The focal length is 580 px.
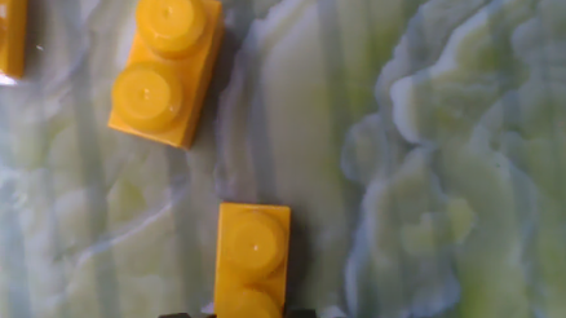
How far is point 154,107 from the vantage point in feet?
0.70

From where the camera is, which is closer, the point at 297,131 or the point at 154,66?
the point at 154,66

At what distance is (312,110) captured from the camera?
10.87 inches

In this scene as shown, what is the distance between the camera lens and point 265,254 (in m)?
0.23

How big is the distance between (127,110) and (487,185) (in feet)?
0.56

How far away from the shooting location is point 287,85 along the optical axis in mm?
276

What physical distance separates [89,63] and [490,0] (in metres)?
0.19

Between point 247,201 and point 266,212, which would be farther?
point 247,201

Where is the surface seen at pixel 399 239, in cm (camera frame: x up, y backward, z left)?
(-3.8, -27.8, -5.5)

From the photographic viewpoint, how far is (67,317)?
0.27 metres

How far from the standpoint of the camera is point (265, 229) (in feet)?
0.76

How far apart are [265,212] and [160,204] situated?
5.7 centimetres

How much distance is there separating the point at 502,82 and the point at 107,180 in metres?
0.19

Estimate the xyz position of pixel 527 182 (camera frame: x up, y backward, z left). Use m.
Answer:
(-0.011, -0.283, -0.116)

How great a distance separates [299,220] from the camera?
27.5cm

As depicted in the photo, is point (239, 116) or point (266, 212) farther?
point (239, 116)

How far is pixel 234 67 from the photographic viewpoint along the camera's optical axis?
0.899 ft

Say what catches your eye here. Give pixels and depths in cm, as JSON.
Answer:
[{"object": "yellow two-stud brick", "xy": [253, 269], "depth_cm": 23.2}]
